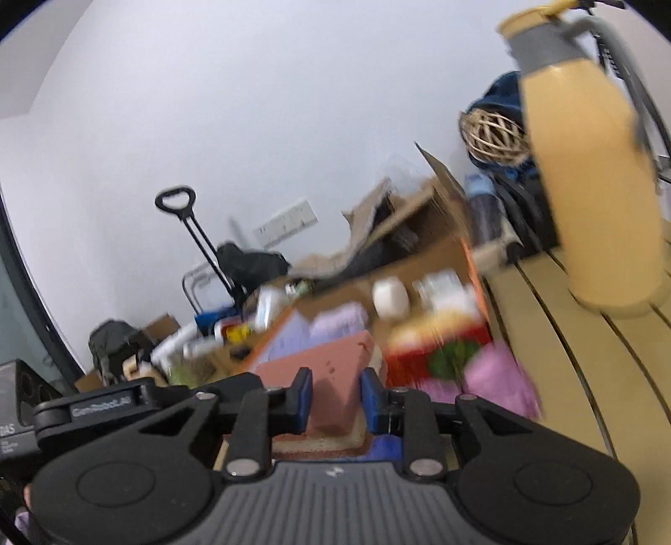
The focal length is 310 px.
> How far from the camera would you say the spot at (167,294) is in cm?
145cm
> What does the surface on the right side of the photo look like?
It is a light tan tabletop made of slats with dark gaps between them.
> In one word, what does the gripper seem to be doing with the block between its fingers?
Grasping
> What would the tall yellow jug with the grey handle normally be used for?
It would normally be used for holding and pouring drinks or other liquids.
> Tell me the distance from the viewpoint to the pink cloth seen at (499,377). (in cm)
21cm
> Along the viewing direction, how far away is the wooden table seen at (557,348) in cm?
25cm
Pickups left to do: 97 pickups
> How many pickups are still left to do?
There are 97 pickups left to do.
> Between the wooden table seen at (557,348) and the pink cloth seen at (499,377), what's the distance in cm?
10cm
